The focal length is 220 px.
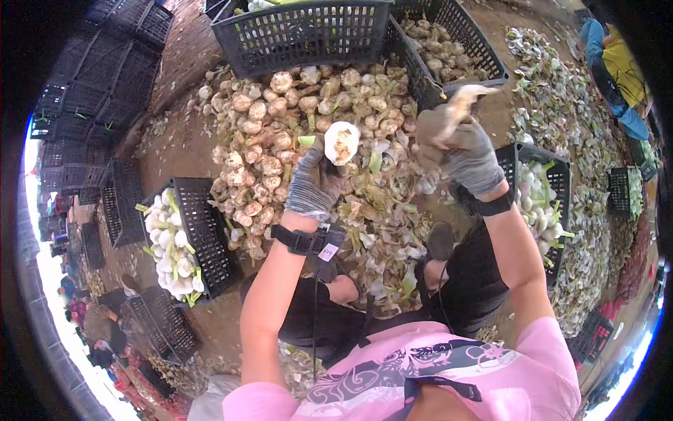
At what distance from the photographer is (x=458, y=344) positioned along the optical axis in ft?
0.792

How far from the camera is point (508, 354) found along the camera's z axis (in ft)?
0.573

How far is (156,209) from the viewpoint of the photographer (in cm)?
56.6

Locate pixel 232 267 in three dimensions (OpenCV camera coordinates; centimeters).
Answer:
(-44.8, 20.5, 75.3)

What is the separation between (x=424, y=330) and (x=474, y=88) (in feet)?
1.507

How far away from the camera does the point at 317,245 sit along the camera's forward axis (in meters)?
0.322

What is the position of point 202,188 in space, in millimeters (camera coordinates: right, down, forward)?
(-556, -105, 697)

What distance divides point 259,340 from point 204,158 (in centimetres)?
81.4

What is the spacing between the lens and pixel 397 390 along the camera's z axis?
7.63 inches

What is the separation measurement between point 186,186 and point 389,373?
805mm

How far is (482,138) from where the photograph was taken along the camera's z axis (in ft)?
0.615

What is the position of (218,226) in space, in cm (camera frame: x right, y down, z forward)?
(-50.4, 4.5, 74.9)

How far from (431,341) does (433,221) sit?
500 millimetres

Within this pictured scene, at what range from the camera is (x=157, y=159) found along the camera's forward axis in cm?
80.0

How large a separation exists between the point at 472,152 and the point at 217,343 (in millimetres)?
1456

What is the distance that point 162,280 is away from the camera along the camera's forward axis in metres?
0.569

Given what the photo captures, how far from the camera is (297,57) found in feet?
1.756

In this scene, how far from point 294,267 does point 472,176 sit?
0.913 ft
